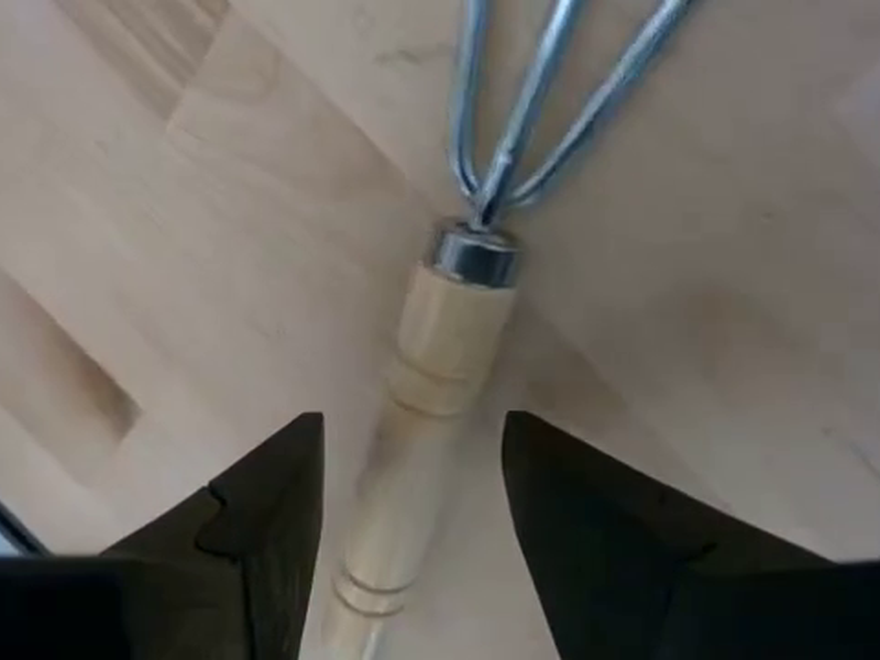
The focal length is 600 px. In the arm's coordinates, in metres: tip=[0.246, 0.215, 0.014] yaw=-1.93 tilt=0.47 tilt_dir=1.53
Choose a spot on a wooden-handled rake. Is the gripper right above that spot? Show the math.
Wooden-handled rake: pixel (435, 349)
Spot straight below the gripper: (409, 436)
Offset right in the image ≈ 0.004 m
Offset up in the image ≈ 0.018 m
Image right, in the arm's axes = (cos(yaw), sin(yaw)) = (cos(-1.93), sin(-1.93)) = (-0.352, -0.936)
Image up, in the arm's axes = (-sin(yaw), cos(yaw)) = (0.936, -0.352)
Move = offset right × image right + offset up × image up = 0.004 × (-0.352, -0.936) + 0.018 × (0.936, -0.352) = (0.015, -0.010) m
Goal = tip + move = (0.246, 0.215) + (0.015, -0.010) = (0.261, 0.205) m
Length of the move = √(0.015² + (-0.010)²) = 0.018 m
Lined up (within 0.02 m)? 0.018 < 0.02, so yes
